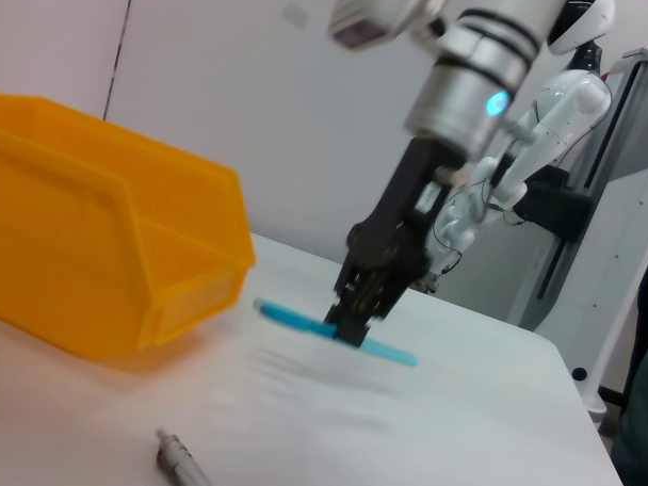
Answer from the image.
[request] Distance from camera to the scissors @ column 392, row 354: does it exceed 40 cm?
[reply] Yes
